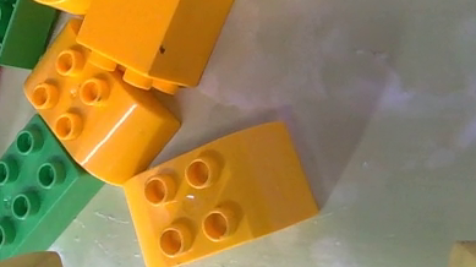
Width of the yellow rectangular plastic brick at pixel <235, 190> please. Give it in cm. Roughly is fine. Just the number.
3

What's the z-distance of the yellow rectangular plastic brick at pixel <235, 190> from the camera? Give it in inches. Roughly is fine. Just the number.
6

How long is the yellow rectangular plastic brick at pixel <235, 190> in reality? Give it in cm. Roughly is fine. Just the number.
6

